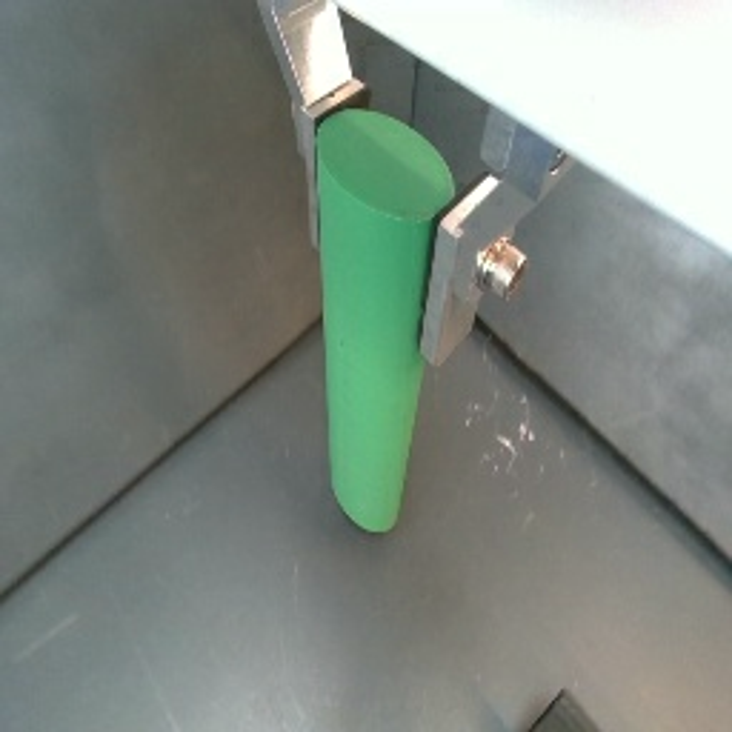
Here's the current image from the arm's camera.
### Point <376, 150> and point <604, 501>: which is further from the camera?
point <604, 501>

### Point <84, 210> and point <516, 487>: which is further from the camera?
point <516, 487>

### What's the camera depth reading for point <167, 553>?
24.2 centimeters

### what depth is point <233, 207> at
27.0 centimeters

### At what distance from the camera does point <593, 564> appear?
24.8 centimeters

